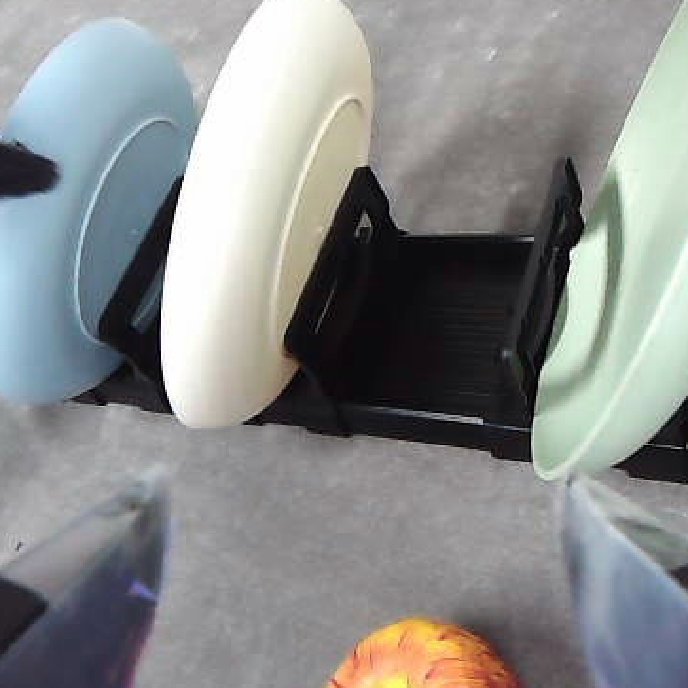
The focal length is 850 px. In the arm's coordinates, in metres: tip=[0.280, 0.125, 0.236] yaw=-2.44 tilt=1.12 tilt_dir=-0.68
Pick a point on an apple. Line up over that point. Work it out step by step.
Apple: pixel (425, 675)
Spot straight below the gripper: below the picture
Offset right in the picture ≈ -0.042 m
Offset up in the picture ≈ 0.032 m
Picture right, in the arm's axes = (cos(yaw), sin(yaw)) = (cos(-2.44), sin(-2.44)) = (-0.764, -0.645)
Picture up, in the arm's axes = (-sin(yaw), cos(yaw)) = (0.645, -0.764)
Move = offset right × picture right + offset up × picture up = -0.042 × (-0.764, -0.645) + 0.032 × (0.645, -0.764) = (0.053, 0.003) m
New position = tip + move = (0.280, 0.125) + (0.053, 0.003) = (0.333, 0.128) m
Distance to move = √(0.053² + 0.003²) = 0.053 m
Lined up before the move (within 0.02 m)? 0.053 ≥ 0.02, so no
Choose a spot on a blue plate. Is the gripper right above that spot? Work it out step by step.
Blue plate: pixel (107, 108)
Spot straight below the gripper: below the picture
Offset right in the picture ≈ -0.148 m
Offset up in the picture ≈ 0.261 m
Picture right, in the arm's axes = (cos(yaw), sin(yaw)) = (cos(-2.44), sin(-2.44)) = (-0.764, -0.645)
Picture up, in the arm's axes = (-sin(yaw), cos(yaw)) = (0.645, -0.764)
Move = offset right × picture right + offset up × picture up = -0.148 × (-0.764, -0.645) + 0.261 × (0.645, -0.764) = (0.281, -0.104) m
New position = tip + move = (0.280, 0.125) + (0.281, -0.104) = (0.561, 0.021) m
Distance to move = √(0.281² + (-0.104)²) = 0.300 m
Lined up (within 0.02 m)? 0.300 ≥ 0.02, so no
